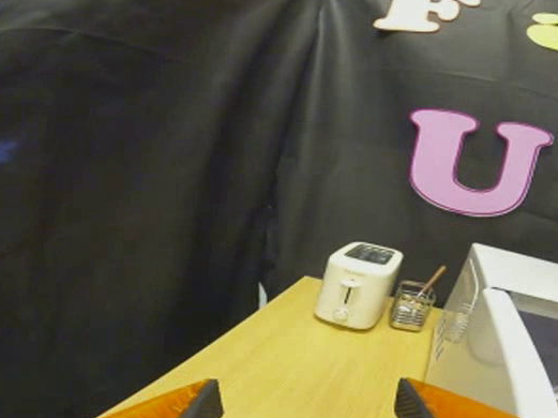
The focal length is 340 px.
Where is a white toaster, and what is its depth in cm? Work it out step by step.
Location: (358, 285)
Edges: (324, 275), (388, 294)
Span in the image = √((388 − 324)² + (294 − 275)²) = 67 px
Actual span ≈ 12.8 cm
Depth = focal length × actual span / span in the image = 340 × 12.8 / 67 = 65.0 cm
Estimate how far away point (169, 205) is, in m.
0.566
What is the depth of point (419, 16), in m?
0.631
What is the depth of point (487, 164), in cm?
66.4
